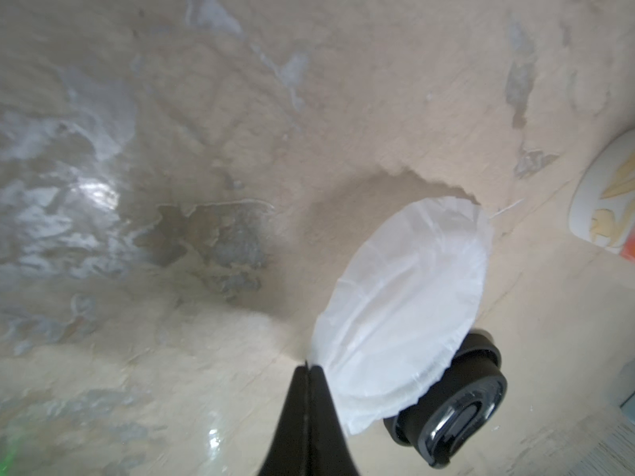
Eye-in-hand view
1. Range to the loose black lid at pixel (454, 407)?
A) 34 cm
B) 74 cm
C) 16 cm
C
2. Give me the direct distance from the spot at pixel (366, 68) to the table at pixel (108, 288).
A) 46 cm
B) 10 cm
C) 22 cm
D) 98 cm
B
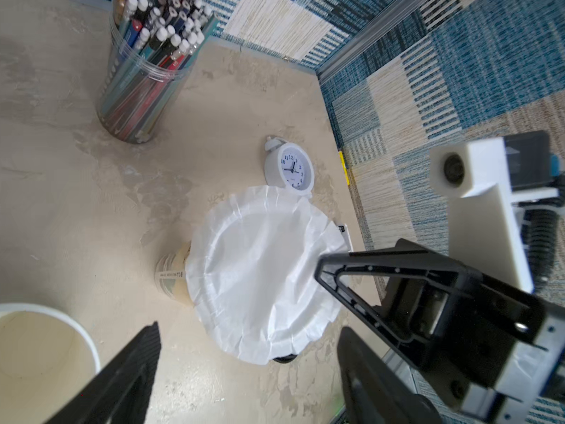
3. Range to the spot at pixel (474, 109)?
A) 81 cm
B) 53 cm
B
4. Give me the direct distance from the small white round alarm clock at pixel (292, 169) to the spot at pixel (403, 354).
A) 24 cm
B) 38 cm
B
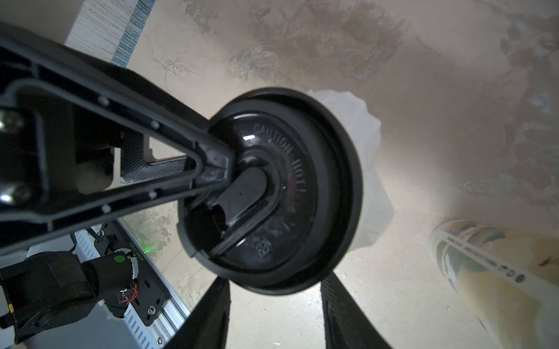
5. Range to the black lid at pixel (272, 187)?
A) 6 cm
B) 3 cm
C) 8 cm
D) 4 cm
C
6. Give me the direct distance from the spot at pixel (208, 336) to the black lid at pixel (272, 187).
A) 5 cm
B) 3 cm
A
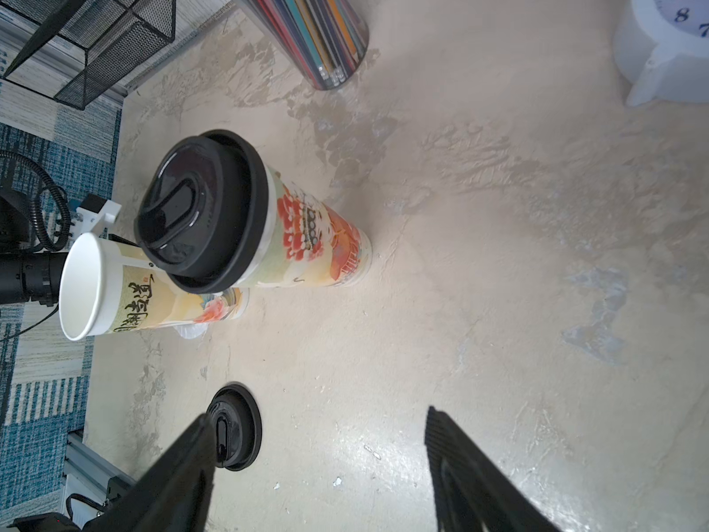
7. Range to the spot at pixel (380, 170)?
A) 138 cm
B) 65 cm
C) 31 cm
C
8. Give me the direct distance from the open milk tea cup at pixel (121, 285) to the loose black lid at pixel (239, 428).
A) 35 cm
B) 20 cm
C) 11 cm
D) 6 cm
B
